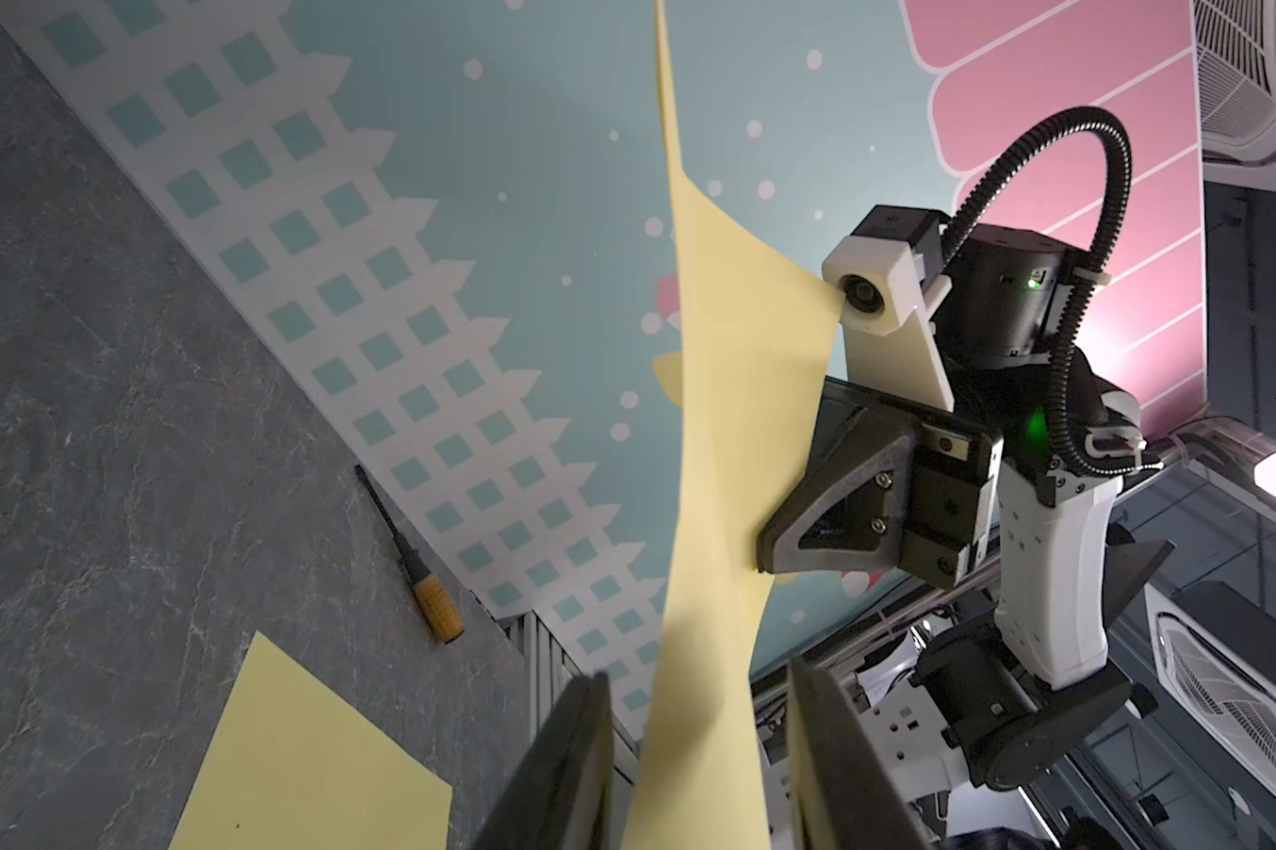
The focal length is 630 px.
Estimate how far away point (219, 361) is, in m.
0.442
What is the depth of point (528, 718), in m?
0.622
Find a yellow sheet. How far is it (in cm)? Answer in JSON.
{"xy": [314, 825], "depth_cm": 33.9}
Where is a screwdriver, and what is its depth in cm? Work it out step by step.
Location: (433, 597)
Endpoints: (362, 466), (454, 639)
Size in pixels = √((454 − 362)² + (639 − 466)²) = 196 px
Physical size ≈ 15.8 cm
Distance from the camera = focal length × physical size ÷ size in pixels = 630 × 15.8 ÷ 196 = 50.8 cm
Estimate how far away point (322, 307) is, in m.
0.578
